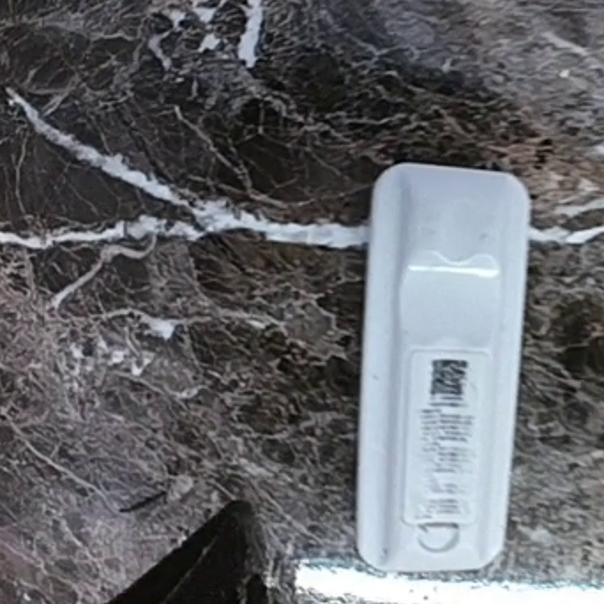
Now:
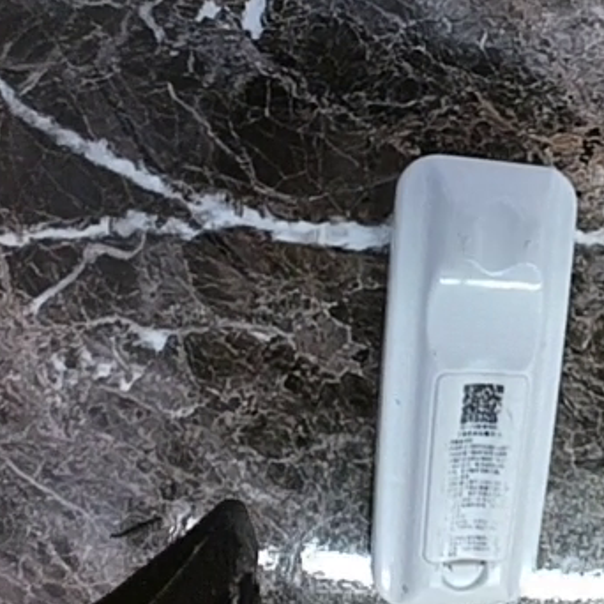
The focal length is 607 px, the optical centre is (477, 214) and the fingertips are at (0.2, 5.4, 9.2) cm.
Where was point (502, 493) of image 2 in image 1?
[470, 459]
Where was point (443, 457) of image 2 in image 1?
[415, 425]
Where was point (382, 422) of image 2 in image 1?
[362, 397]
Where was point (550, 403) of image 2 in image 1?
[510, 378]
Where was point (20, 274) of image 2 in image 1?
[43, 273]
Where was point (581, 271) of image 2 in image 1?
[538, 264]
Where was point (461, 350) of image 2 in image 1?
[429, 329]
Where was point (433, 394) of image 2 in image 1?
[405, 369]
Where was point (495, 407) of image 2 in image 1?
[460, 380]
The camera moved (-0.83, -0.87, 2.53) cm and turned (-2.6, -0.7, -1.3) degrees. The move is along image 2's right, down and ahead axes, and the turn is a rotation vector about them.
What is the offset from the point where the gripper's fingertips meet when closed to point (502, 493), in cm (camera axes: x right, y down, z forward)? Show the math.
In image 1: (470, 459)
Lens distortion: too large to triangulate
Depth ~ 15.1 cm
Right of the camera ~ 0.7 cm
Down from the camera ~ 7.5 cm
Offset = (right, down, depth) - fingertips = (0.7, 7.5, 15.1) - (0.2, 5.4, 9.2) = (0.5, 2.1, 5.9) cm
Between the fingers? no
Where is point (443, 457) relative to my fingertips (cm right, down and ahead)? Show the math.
In image 1: (415, 425)
Lens distortion: large, but it mostly cancels out here
Corrected for the turn = (415, 425) rotated by (2.6, 0.7, 1.3) degrees = (419, 393)
Parallax in y = 393 - 457 = -64 px
Pixels from centre = 393 - 214 = 179 px
Depth = (focal length * move down - pixels from centre * move ahead) / parallax = (607 * (-0.87) - 179 * 2.53) / (-64) = (-528.09 - 452.87) / (-64) = -980.96 / (-64) = 15.3 cm
Right of the camera ~ -0.9 cm
Down from the camera ~ 6.5 cm
Offset = (right, down, depth) - fingertips = (-0.9, 6.5, 15.3) - (0.2, 5.4, 9.2) = (-1.1, 1.1, 6.1) cm
Between the fingers? no
